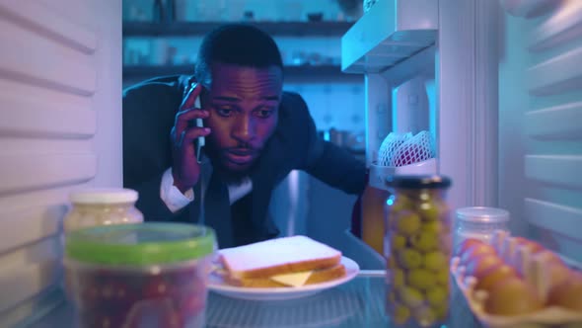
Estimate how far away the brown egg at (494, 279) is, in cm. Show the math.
Edges: (476, 287), (513, 268)
True size ≈ 4.5 cm
Size in the image = √((513 − 476)² + (287 − 268)²) = 42 px
Focal length ≈ 450 px
Distance = focal length × true size / size in the image = 450 × 4.5 / 42 = 48.2 cm
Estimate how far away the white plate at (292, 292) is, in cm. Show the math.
Edges: (209, 290), (358, 273)
True size ≈ 20.2 cm
Size in the image = √((358 − 209)² + (290 − 273)²) = 150 px
Distance = focal length × true size / size in the image = 450 × 20.2 / 150 = 60.6 cm
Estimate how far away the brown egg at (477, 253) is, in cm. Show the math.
Edges: (459, 263), (496, 253)
True size ≈ 4.9 cm
Size in the image = √((496 − 459)² + (263 − 253)²) = 38 px
Distance = focal length × true size / size in the image = 450 × 4.9 / 38 = 58.0 cm
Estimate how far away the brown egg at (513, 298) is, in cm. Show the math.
Edges: (484, 305), (542, 305)
True size ≈ 5.8 cm
Size in the image = 542 − 484 = 58 px
Distance = focal length × true size / size in the image = 450 × 5.8 / 58 = 45.0 cm
